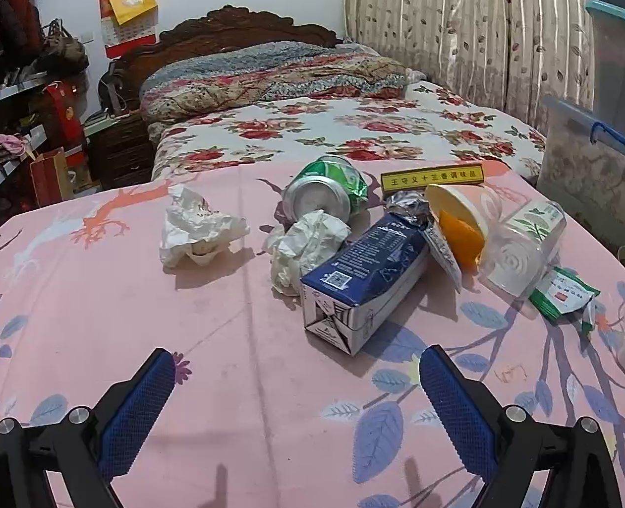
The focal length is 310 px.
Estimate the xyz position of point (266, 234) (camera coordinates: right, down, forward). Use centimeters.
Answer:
(-4.9, -2.1, 31.9)

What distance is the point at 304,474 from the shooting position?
0.448 feet

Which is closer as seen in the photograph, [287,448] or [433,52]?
[287,448]

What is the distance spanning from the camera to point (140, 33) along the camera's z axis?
58.38 inches

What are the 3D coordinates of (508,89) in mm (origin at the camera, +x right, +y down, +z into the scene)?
(973, -824, 1107)

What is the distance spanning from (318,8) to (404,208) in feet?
8.449

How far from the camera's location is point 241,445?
0.488ft

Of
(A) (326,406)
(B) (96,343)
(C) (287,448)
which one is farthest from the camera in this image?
(B) (96,343)

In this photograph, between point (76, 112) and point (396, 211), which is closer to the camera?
point (396, 211)

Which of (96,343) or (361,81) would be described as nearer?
(96,343)

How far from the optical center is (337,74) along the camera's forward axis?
4.661ft

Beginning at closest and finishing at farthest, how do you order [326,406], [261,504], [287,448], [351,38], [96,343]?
1. [261,504]
2. [287,448]
3. [326,406]
4. [96,343]
5. [351,38]

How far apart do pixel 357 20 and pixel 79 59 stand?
2068 mm

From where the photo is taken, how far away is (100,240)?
1.037ft

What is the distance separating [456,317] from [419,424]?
0.330 ft

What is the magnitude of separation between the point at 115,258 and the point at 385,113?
1.134 meters

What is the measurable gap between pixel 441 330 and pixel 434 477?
0.115 metres

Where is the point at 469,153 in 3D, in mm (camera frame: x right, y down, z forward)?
(450, -291, 758)

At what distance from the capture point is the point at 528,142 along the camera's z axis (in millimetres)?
933

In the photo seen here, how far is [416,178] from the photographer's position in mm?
326

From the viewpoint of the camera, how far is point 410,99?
1393 millimetres

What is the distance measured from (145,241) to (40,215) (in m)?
0.340

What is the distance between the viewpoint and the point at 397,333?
21.6 cm
